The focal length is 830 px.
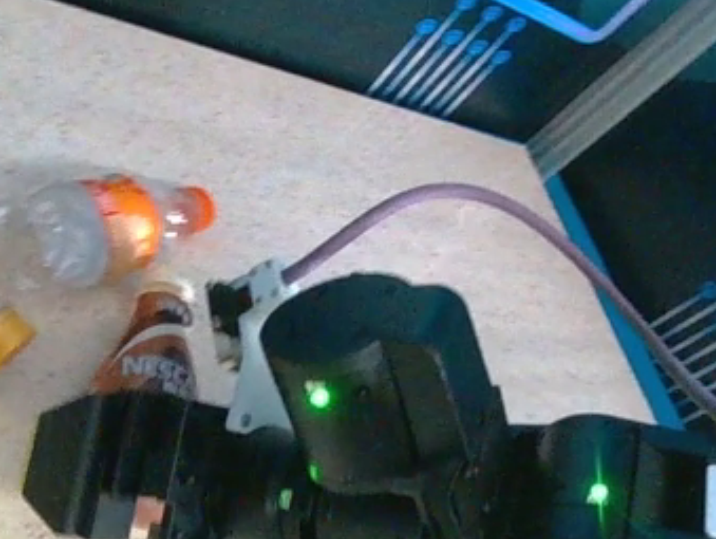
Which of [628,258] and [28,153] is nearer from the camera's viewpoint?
[28,153]

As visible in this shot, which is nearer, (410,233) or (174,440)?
(174,440)

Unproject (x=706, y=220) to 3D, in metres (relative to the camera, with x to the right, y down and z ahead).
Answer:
(0.373, -0.052, 0.856)

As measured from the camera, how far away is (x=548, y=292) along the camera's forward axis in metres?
0.82

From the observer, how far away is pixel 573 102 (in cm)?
95.4

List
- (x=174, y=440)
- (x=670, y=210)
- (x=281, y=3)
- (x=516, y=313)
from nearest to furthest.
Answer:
(x=174, y=440), (x=281, y=3), (x=516, y=313), (x=670, y=210)

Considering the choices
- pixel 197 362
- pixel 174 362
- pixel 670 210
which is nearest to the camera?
pixel 174 362

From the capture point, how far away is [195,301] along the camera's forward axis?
1.774 feet

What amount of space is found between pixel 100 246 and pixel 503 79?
1.809 feet

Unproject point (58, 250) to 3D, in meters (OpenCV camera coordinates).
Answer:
(-0.154, -0.009, 0.438)

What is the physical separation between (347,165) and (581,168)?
377 mm

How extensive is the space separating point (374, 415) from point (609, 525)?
0.09 m

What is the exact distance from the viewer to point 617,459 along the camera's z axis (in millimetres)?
284

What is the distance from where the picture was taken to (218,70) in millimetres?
693

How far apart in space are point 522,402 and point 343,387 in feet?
1.50

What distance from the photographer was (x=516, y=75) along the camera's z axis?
880 mm

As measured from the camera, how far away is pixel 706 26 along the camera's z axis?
0.85m

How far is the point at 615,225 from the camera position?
94.0 cm

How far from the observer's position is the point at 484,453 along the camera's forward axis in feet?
0.94

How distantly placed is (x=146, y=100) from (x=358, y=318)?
15.77 inches

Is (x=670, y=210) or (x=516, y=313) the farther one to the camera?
(x=670, y=210)

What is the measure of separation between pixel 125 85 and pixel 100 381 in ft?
0.90

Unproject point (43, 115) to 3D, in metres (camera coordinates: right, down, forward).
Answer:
(-0.202, -0.099, 0.552)
